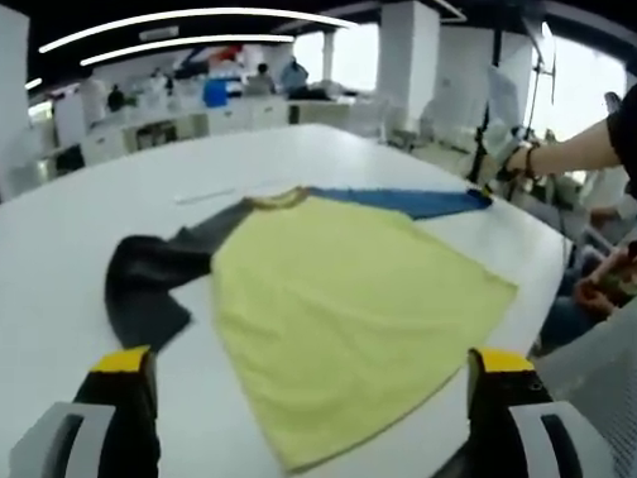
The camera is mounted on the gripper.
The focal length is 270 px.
Q1. Which of the blue sleeve at pixel 413,202 and the dark grey sleeve at pixel 154,277 is at the greater distance from the camera? Tell me briefly.
A1. Probably the blue sleeve.

Q2. Find the depth of the garment at pixel 339,310. A rough figure will do. Tell me briefly.
A2. Around 29cm.

Q3. What's the length of the vector from the dark grey sleeve at pixel 154,277 to the blue sleeve at pixel 413,202? A rough figure will do. Tell me briefly.
A3. Somewhere around 48cm.

